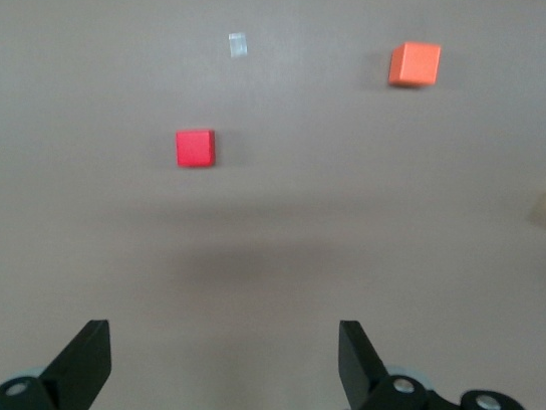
What's the grasp width for the orange block near (414, 64)? Roughly is fine.
6 cm
Find the real distance, not the image one, between the red block near (195, 148) and the orange block near (414, 64). Roughly is fine.
32 cm
distance camera the orange block near (414, 64)
Roughly is fine.
52 cm
